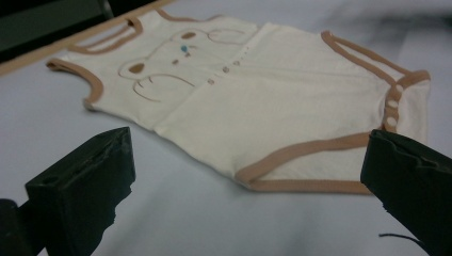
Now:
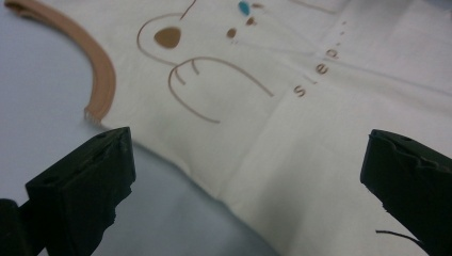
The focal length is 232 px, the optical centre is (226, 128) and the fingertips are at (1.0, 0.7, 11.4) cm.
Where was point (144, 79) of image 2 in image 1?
[119, 87]
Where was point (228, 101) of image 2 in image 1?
[167, 92]
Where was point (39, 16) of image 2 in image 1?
[64, 67]
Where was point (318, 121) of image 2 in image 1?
[219, 93]
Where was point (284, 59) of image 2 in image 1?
[204, 68]
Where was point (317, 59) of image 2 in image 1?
[224, 65]
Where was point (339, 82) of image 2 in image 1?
[237, 75]
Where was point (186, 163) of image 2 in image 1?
[136, 117]
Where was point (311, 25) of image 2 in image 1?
[225, 51]
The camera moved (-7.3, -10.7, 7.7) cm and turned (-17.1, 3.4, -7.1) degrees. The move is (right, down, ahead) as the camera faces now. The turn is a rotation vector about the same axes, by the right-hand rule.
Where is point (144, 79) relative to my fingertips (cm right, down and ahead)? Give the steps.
In image 1: (119, 87)
Lens distortion: small
Corrected for the turn = (119, 87) rotated by (17.1, -3.4, 7.1) degrees = (99, -10)
Shift in y = -10 - 79 = -89 px
Pixels from centre = -10 - 128 = -138 px
Depth = (focal length × move down - pixels from centre × move ahead) / shift = (232 × (-10.7) - (-138) × 7.7) / (-89) = (-2482.4 - (-1062.6)) / (-89) = -1419.8 / (-89) = 16.0 cm
Right of the camera = (x - centre x) × depth / focal length = (144 - 226) × 16.0 / 232 = -5.7 cm
Down from the camera = (y - centre y) × depth / focal length = (79 - 128) × 16.0 / 232 = -3.4 cm
Offset = (right, down, depth) - fingertips = (-5.7, -3.4, 16.0) - (1.0, 0.7, 11.4) = (-6.7, -4.1, 4.6) cm
Between the fingers? no
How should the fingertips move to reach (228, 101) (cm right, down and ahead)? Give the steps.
In image 1: (167, 92)
Lens distortion: small
Corrected for the turn = (167, 92) rotated by (17.1, -3.4, 7.1) degrees = (155, 5)
Shift in y = 5 - 101 = -96 px
Pixels from centre = 5 - 128 = -123 px
Depth = (focal length × move down - pixels from centre × move ahead) / shift = (232 × (-10.7) - (-123) × 7.7) / (-96) = (-2482.4 - (-947.1)) / (-96) = -1535.3 / (-96) = 16.0 cm
Right of the camera = (x - centre x) × depth / focal length = (228 - 226) × 16.0 / 232 = 0.1 cm
Down from the camera = (y - centre y) × depth / focal length = (101 - 128) × 16.0 / 232 = -1.9 cm
Offset = (right, down, depth) - fingertips = (0.1, -1.9, 16.0) - (1.0, 0.7, 11.4) = (-0.9, -2.6, 4.6) cm
Between the fingers? no
